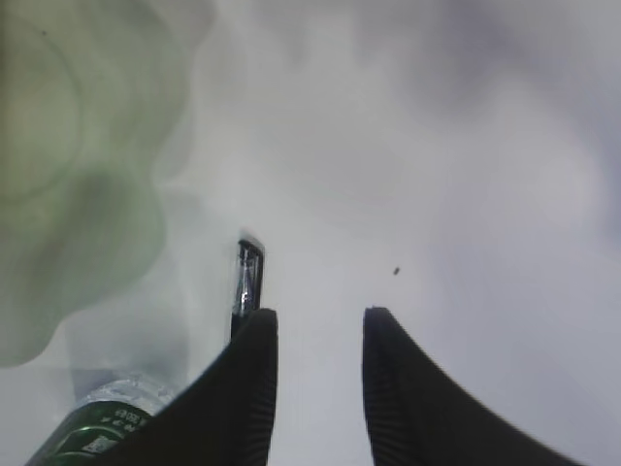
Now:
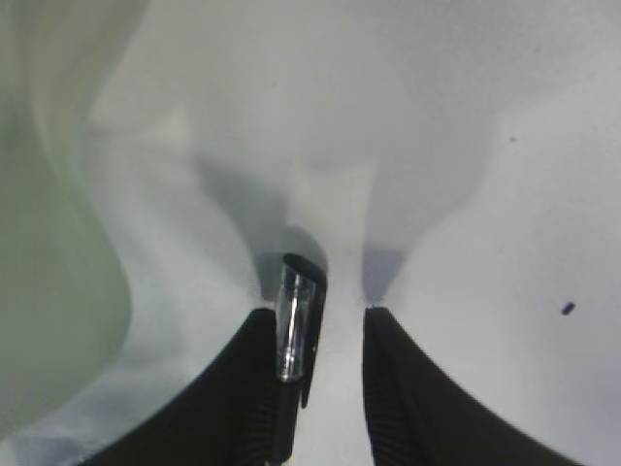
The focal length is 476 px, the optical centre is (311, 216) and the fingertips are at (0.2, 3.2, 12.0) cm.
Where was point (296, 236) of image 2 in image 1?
[244, 231]
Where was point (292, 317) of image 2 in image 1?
[244, 275]
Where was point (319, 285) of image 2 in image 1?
[260, 258]
